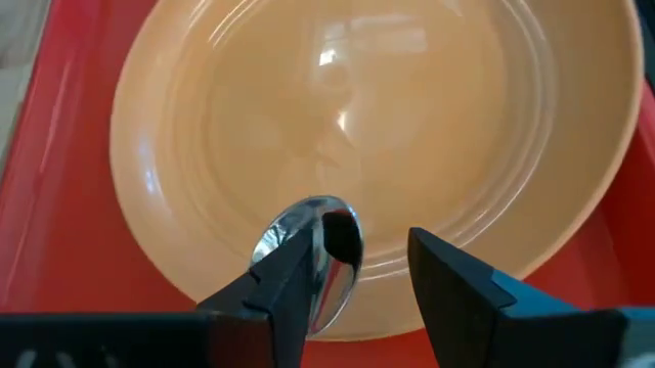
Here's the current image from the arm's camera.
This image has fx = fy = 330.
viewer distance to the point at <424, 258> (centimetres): 9.0
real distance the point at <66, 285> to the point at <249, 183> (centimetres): 13.3
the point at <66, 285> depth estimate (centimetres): 19.9
